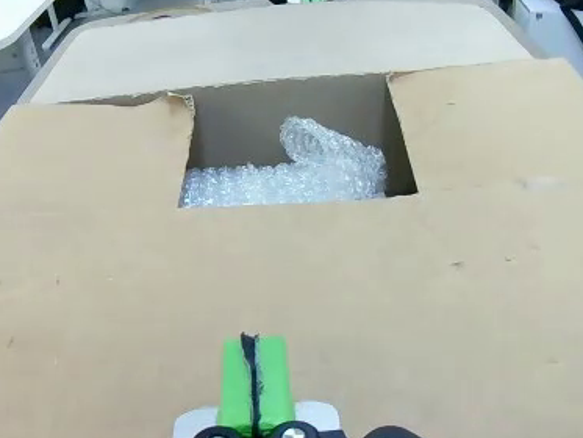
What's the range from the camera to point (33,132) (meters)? Roughly 0.305 meters.
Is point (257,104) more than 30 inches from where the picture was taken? No.
